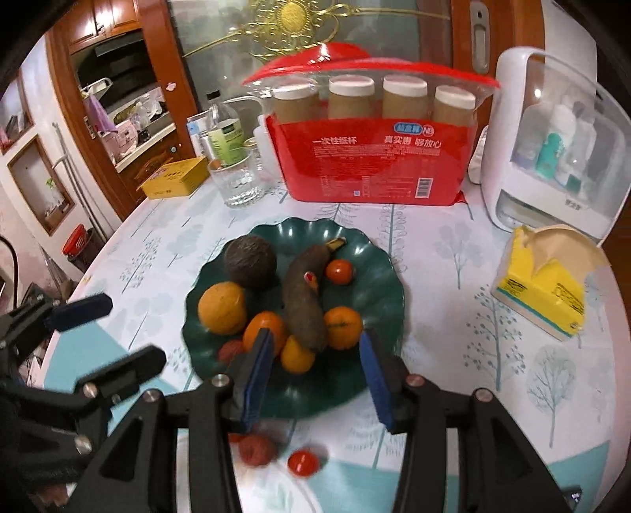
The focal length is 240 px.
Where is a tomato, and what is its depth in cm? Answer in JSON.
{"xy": [338, 271], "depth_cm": 25.3}
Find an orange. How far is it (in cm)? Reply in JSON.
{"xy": [345, 324], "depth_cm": 20.4}
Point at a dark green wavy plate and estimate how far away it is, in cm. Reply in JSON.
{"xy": [334, 380], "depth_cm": 19.9}
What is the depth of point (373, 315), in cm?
23.1
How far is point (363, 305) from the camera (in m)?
0.24
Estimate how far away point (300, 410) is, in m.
0.18
